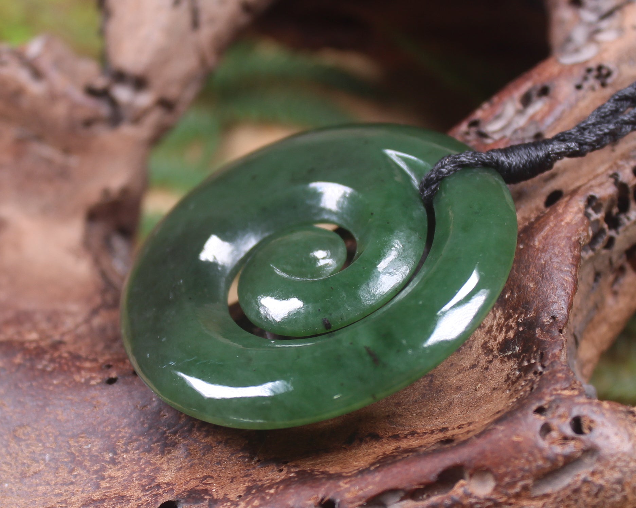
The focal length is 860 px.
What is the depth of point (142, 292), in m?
0.092
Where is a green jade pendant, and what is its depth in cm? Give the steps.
Position in the image: (309, 277)
Edges: (128, 353), (509, 197)
Span in pixels = √((509 - 128)² + (353 - 197)²) = 412 px
Real span ≈ 4.1 cm
Distance from the camera = focal length · real span / span in pixels = 860 · 4.1 / 412 = 8.6 cm
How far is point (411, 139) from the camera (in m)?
0.096
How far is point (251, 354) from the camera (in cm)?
8.1
